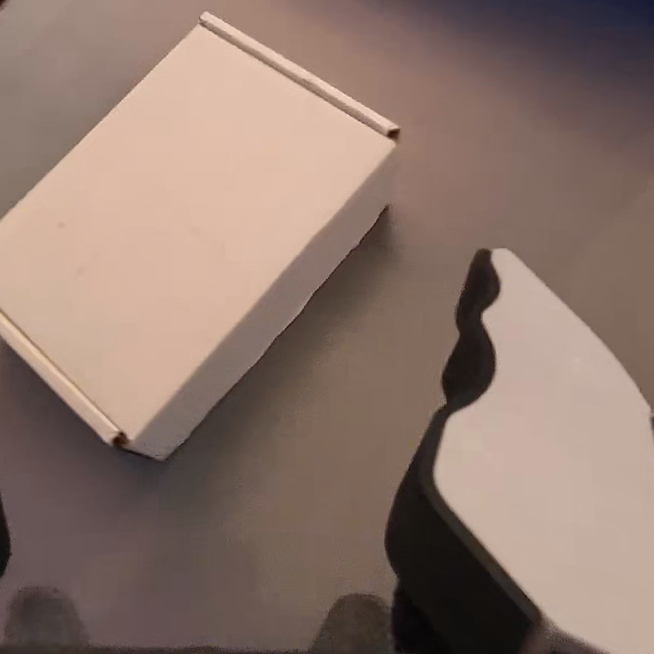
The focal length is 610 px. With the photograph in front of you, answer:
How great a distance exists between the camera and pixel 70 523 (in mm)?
242

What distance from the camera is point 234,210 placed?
8.78 inches

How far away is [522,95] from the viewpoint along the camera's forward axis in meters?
0.298

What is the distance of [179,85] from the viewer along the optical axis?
240mm

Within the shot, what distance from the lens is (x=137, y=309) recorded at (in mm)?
211

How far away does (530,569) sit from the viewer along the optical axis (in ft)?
0.235
